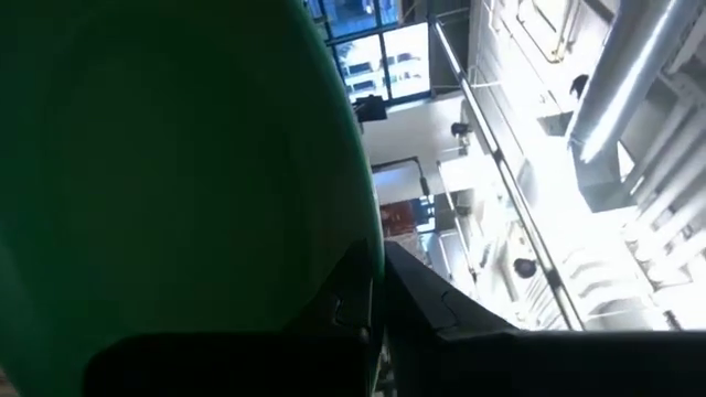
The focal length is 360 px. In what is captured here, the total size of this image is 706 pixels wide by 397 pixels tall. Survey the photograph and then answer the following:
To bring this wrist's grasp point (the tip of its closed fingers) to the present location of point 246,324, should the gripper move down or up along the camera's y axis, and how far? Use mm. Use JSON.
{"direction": "down", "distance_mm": 36}

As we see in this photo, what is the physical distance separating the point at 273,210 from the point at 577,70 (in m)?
3.49

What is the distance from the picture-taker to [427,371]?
0.06 metres

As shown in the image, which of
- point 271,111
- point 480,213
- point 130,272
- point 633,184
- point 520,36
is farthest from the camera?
point 480,213

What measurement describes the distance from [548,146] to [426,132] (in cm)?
206.5

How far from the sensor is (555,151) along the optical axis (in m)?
2.74

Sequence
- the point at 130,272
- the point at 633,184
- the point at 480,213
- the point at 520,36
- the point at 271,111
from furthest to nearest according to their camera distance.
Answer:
1. the point at 480,213
2. the point at 520,36
3. the point at 633,184
4. the point at 130,272
5. the point at 271,111

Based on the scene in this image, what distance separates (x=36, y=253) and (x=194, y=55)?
0.396 feet

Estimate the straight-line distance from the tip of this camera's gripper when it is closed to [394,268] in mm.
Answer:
25

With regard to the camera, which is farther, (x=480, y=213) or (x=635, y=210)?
(x=480, y=213)

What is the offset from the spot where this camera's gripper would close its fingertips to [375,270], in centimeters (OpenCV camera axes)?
(-0.5, 0.0, -2.2)

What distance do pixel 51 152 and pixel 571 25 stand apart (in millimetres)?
3642

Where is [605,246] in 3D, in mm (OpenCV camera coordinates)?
(1927, 389, 2710)

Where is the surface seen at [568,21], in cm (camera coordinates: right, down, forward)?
(178.9, -143.1, 293.4)

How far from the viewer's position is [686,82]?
2012mm

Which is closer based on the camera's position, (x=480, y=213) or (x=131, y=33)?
(x=131, y=33)

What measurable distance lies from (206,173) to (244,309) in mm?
59

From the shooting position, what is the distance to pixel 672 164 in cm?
219.0

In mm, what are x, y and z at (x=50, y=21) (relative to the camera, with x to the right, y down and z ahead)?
(-111, -64, 132)

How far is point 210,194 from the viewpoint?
0.14 metres

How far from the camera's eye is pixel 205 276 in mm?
153

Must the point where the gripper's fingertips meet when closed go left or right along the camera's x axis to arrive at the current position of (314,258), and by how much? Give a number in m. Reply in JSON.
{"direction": "left", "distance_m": 0.024}

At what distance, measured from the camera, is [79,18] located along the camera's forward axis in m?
0.13

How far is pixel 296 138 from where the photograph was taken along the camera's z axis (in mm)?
124

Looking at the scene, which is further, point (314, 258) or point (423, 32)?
point (423, 32)

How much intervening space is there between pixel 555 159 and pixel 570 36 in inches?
42.32

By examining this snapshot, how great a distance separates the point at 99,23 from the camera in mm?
128
